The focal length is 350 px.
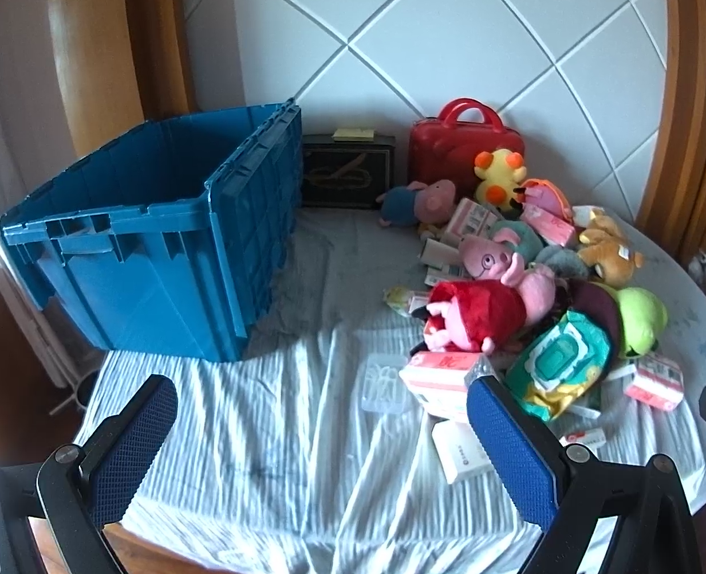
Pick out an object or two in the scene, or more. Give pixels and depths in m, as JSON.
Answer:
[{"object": "blue crate", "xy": [146, 256], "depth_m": 0.381}, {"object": "rumpled cloth", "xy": [283, 428], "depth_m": 0.453}]

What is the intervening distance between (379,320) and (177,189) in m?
0.689

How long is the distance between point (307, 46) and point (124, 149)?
0.547m

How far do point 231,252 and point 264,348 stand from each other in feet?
0.770

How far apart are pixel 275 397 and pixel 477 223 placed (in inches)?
19.47

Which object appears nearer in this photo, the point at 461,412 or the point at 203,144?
the point at 461,412

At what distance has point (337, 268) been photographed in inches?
28.86

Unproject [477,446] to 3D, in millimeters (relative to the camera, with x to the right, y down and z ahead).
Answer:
(158, 198, 390)

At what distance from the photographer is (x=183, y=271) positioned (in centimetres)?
39.8

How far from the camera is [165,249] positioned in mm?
355

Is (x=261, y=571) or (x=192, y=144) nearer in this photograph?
(x=261, y=571)

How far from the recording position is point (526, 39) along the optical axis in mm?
724

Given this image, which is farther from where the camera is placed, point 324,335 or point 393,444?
point 324,335

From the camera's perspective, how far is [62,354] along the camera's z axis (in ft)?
3.797

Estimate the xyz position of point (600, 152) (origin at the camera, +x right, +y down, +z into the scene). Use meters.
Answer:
(0.838, -0.432, 0.903)

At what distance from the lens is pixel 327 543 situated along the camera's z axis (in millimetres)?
337

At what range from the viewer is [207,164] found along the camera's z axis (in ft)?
2.802

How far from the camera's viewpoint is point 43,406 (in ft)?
3.805
